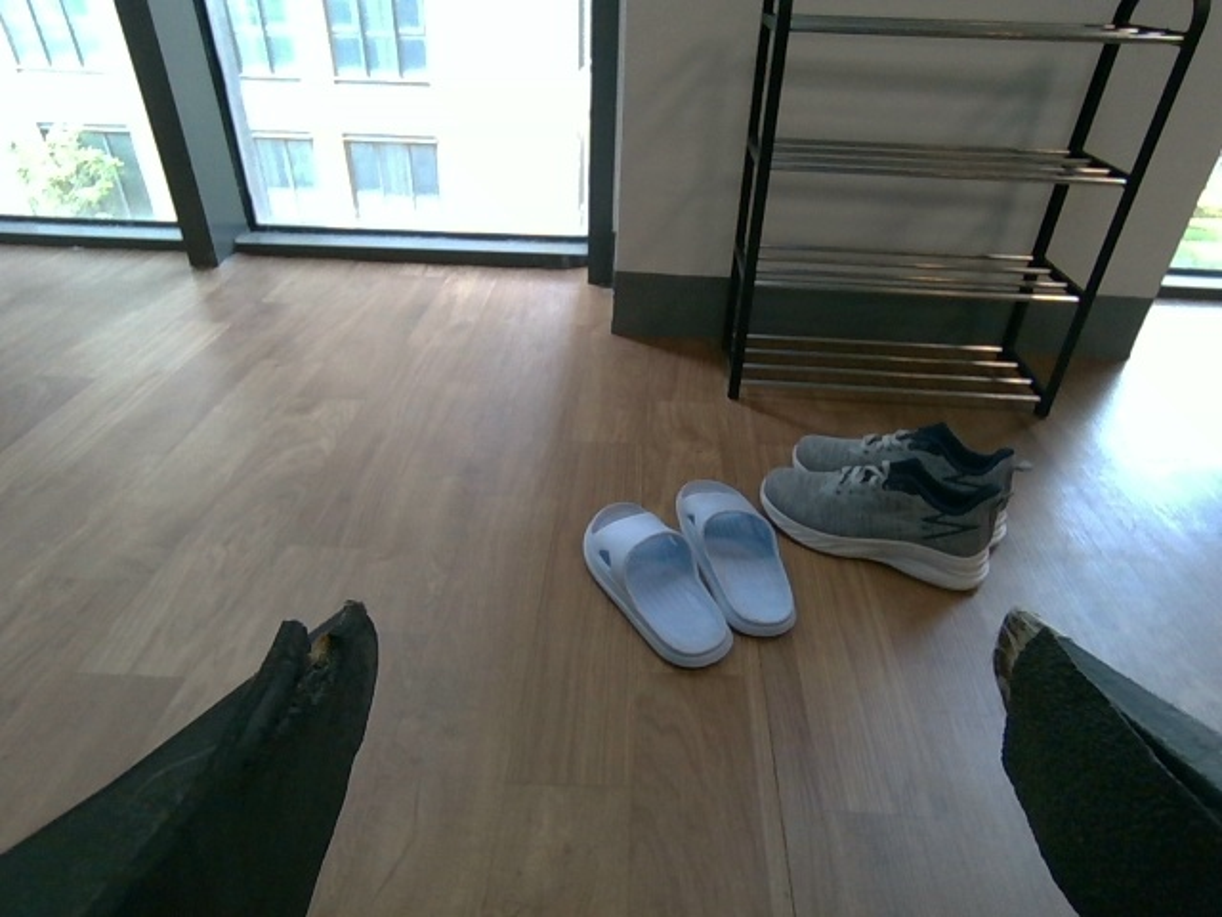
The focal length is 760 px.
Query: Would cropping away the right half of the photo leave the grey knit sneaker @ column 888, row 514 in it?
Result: No
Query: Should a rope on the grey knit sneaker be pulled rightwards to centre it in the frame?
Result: No
